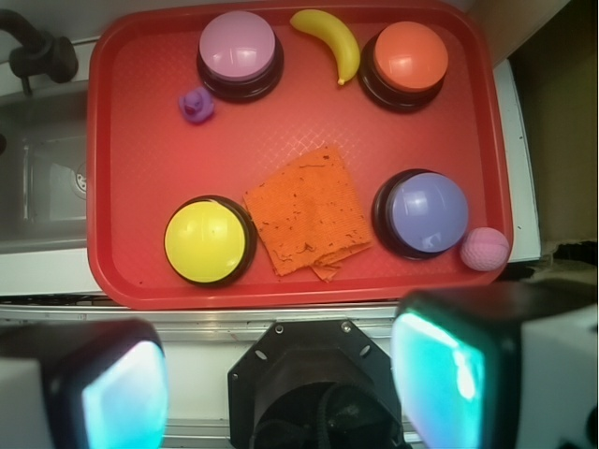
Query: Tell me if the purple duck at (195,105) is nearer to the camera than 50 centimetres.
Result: yes
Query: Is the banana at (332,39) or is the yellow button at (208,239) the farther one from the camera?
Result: Looks like the banana.
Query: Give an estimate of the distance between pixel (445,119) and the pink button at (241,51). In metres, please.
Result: roughly 0.215 metres
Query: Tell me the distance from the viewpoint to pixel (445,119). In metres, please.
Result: 0.310 metres, roughly.
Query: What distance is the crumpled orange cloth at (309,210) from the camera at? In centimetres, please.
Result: The crumpled orange cloth at (309,210) sits about 28.6 centimetres away.
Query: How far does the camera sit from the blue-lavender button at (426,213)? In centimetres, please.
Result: I'd say 26.4 centimetres.
